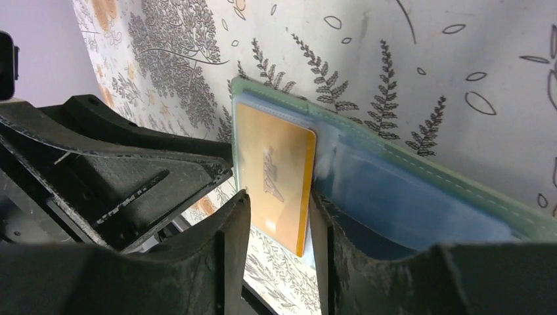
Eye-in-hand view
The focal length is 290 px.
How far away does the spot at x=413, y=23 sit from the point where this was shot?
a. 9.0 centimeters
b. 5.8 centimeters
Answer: a.
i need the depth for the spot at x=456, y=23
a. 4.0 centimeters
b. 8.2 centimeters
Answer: b.
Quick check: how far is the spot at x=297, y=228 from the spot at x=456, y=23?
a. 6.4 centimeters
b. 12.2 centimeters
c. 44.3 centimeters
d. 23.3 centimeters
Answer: b.
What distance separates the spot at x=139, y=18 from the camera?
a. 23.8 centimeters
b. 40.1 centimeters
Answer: a.
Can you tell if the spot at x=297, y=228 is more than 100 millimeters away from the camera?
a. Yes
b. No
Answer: a.
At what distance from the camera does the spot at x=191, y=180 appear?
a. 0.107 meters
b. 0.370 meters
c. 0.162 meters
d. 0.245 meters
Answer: c.
